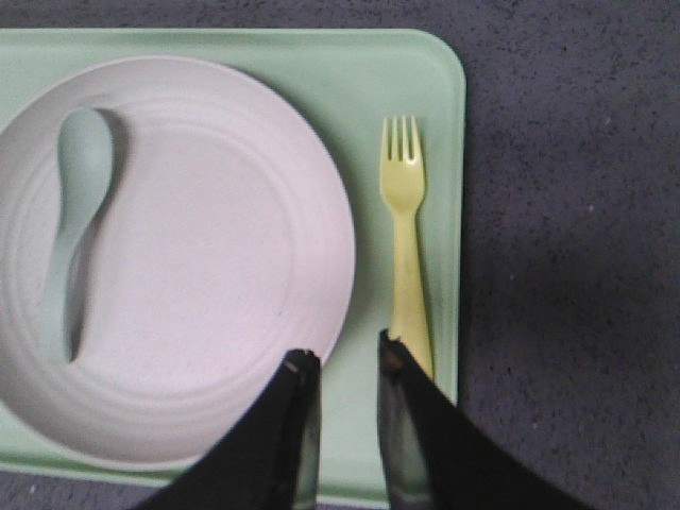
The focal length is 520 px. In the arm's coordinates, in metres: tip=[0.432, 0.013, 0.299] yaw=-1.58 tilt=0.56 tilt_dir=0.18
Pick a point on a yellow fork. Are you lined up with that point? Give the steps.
Yellow fork: pixel (406, 235)
Spot straight below the gripper: (387, 360)
Error right in the picture ≈ 0.013 m
Error up in the picture ≈ 0.068 m
Picture right, in the arm's axes = (cos(yaw), sin(yaw)) = (cos(-1.58), sin(-1.58)) = (-0.009, -1.000)
Picture up, in the arm's axes = (-sin(yaw), cos(yaw)) = (1.000, -0.009)
Move = error right × picture right + error up × picture up = 0.013 × (-0.009, -1.000) + 0.068 × (1.000, -0.009) = (0.068, -0.014) m
Goal = tip + move = (0.432, 0.013) + (0.068, -0.014) = (0.500, -0.001) m
Distance to move = √(0.068² + (-0.014)²) = 0.069 m
Lined up (within 0.02 m)? 0.069 ≥ 0.02, so no
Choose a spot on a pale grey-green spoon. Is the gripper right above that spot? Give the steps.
Pale grey-green spoon: pixel (74, 213)
Spot straight below the gripper: (387, 360)
Error right in the picture ≈ -0.176 m
Error up in the picture ≈ 0.087 m
Picture right, in the arm's axes = (cos(yaw), sin(yaw)) = (cos(-1.58), sin(-1.58)) = (-0.009, -1.000)
Picture up, in the arm's axes = (-sin(yaw), cos(yaw)) = (1.000, -0.009)
Move = error right × picture right + error up × picture up = -0.176 × (-0.009, -1.000) + 0.087 × (1.000, -0.009) = (0.089, 0.175) m
Goal = tip + move = (0.432, 0.013) + (0.089, 0.175) = (0.521, 0.188) m
Distance to move = √(0.089² + 0.175²) = 0.196 m
Lined up (within 0.02 m)? 0.196 ≥ 0.02, so no
